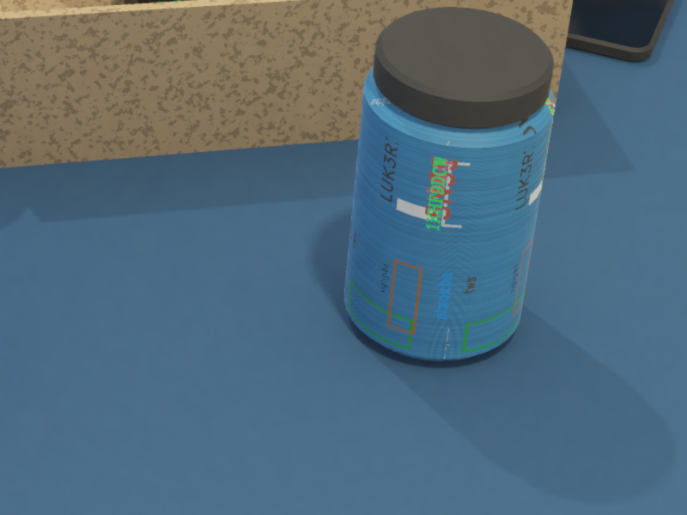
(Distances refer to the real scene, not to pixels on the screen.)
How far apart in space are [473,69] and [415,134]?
0.032 metres

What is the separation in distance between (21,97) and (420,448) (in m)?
0.244

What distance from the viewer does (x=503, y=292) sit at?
77.4 cm

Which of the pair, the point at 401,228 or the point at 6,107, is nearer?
the point at 401,228

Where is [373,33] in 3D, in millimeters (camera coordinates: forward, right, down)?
(883, 13, -99)

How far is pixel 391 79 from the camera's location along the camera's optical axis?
2.383 feet

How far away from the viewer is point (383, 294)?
2.537 feet

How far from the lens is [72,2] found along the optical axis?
99.0cm

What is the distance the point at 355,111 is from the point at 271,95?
4.1 cm

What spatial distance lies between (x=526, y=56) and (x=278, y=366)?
0.156 meters

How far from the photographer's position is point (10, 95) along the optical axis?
0.855 meters

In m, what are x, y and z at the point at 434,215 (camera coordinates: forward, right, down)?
(0.742, 0.034, -0.016)

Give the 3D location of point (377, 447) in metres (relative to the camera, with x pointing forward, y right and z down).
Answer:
(0.747, 0.013, 0.071)

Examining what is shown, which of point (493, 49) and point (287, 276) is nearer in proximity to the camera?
point (493, 49)

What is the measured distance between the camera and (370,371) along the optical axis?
30.81 inches

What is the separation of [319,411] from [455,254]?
8.0 centimetres

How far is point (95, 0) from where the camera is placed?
3.258 ft

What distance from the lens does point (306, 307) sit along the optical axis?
2.664 feet

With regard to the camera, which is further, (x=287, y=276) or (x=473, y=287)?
(x=287, y=276)

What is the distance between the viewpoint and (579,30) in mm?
995

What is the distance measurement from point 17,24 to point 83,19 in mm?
28
